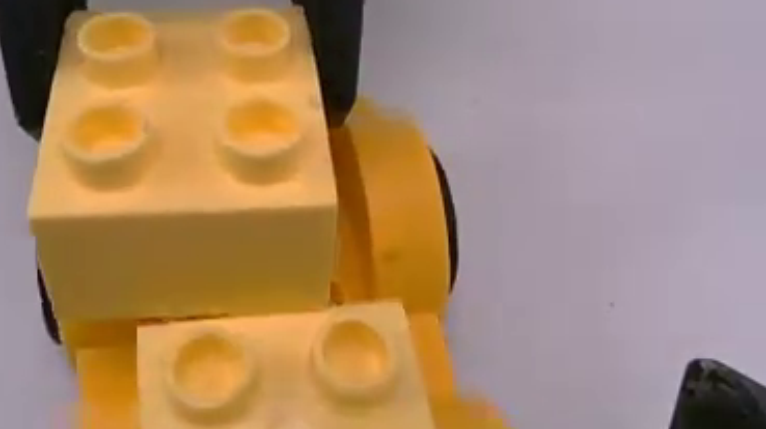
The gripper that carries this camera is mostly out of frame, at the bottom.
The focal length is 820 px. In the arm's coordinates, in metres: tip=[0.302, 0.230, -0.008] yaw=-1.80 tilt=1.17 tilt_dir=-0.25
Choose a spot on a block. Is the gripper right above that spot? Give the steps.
Block: at (183, 202)
Going straight down, the gripper lands at: (278, 411)
Error right in the picture ≈ -0.011 m
Error up in the picture ≈ 0.013 m
Picture right, in the arm's axes = (cos(yaw), sin(yaw)) = (cos(-1.80), sin(-1.80)) = (-0.227, -0.974)
Picture up, in the arm's axes = (-sin(yaw), cos(yaw)) = (0.974, -0.227)
Move = error right × picture right + error up × picture up = -0.011 × (-0.227, -0.974) + 0.013 × (0.974, -0.227) = (0.015, 0.008) m
New position = tip + move = (0.302, 0.230) + (0.015, 0.008) = (0.317, 0.238) m
Length of the move = √(0.015² + 0.008²) = 0.017 m
Lined up (within 0.02 m)? 0.017 < 0.02, so yes
